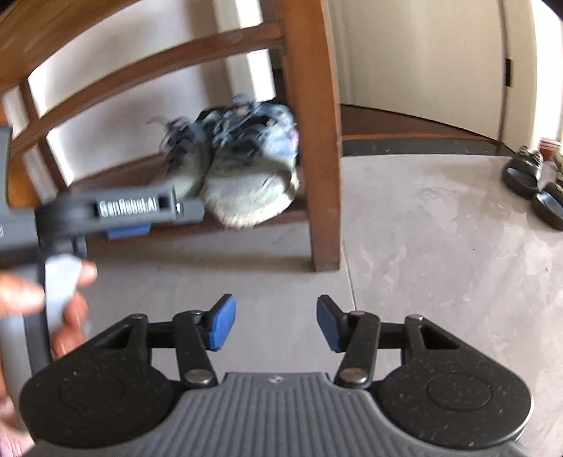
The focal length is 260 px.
At what distance from the camera does the surface at column 180, row 330 appear? Give it in inches. About 3.1 in
Which one is farther, camera-wise: the surface at column 186, row 339 or the surface at column 244, row 300? The surface at column 244, row 300
Looking at this photo, what's the depth of the surface at column 479, row 281? Give it in inches. About 10.8 in
Estimate the distance between the camera and the surface at column 143, row 247. Give it in inches. About 17.2 in
Which object, the surface at column 141, row 135 or the surface at column 454, row 265, has more distance to the camera? The surface at column 141, row 135
